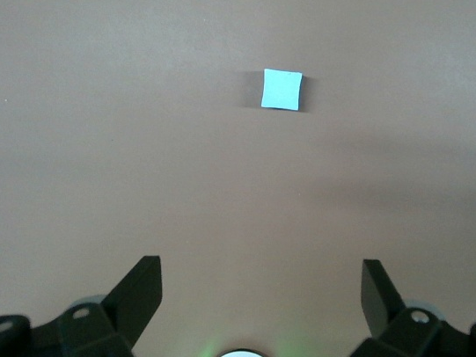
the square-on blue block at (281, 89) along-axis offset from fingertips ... 15.4 in.
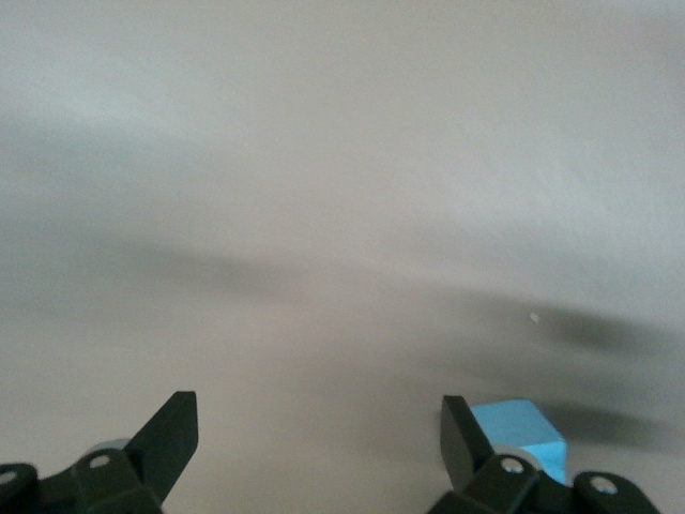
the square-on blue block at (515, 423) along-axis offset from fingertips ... 5.8 in.
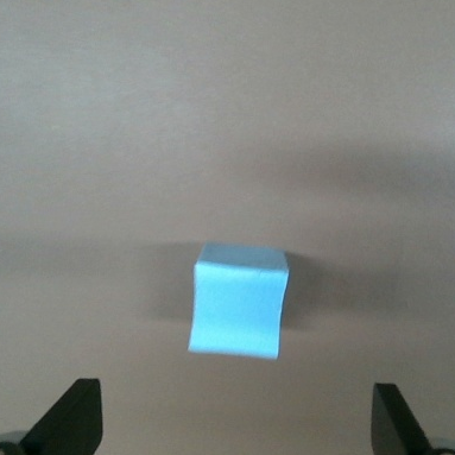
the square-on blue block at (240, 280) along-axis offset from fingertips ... 5.1 in.
